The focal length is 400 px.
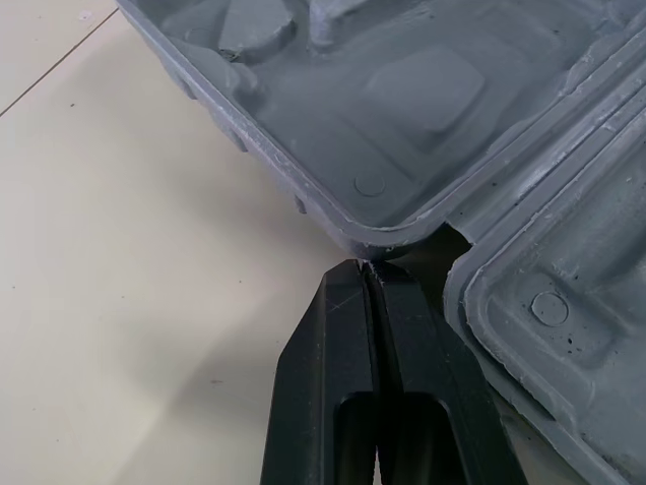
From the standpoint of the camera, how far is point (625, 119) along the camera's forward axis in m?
0.10

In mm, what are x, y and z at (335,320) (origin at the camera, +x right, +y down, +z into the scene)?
(2, 13, 67)

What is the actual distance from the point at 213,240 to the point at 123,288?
30 mm

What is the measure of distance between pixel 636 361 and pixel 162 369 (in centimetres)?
12.0

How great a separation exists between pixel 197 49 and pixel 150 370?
0.09 m

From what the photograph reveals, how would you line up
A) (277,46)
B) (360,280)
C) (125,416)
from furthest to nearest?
(277,46) → (125,416) → (360,280)

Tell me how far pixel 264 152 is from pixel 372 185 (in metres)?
0.04

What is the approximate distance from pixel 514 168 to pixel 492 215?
0.047ft

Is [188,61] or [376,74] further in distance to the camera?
[376,74]

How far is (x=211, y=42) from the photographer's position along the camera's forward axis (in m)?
0.12

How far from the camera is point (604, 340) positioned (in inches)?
3.88

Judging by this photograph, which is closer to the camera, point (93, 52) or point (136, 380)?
point (136, 380)

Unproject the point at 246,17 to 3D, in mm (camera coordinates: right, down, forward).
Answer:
(-26, -74, 129)

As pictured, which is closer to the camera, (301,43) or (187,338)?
(187,338)

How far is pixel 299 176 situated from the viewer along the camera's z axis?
8.7cm

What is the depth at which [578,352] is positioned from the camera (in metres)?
0.10

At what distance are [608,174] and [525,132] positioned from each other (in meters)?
0.02

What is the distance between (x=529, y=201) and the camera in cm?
8.8

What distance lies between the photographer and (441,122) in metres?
0.12

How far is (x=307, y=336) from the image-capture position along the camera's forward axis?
6.6 cm

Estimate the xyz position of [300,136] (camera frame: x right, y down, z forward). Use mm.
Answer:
(-7, -31, 116)

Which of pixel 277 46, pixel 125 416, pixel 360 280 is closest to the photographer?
pixel 360 280

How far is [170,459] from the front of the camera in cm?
9.9
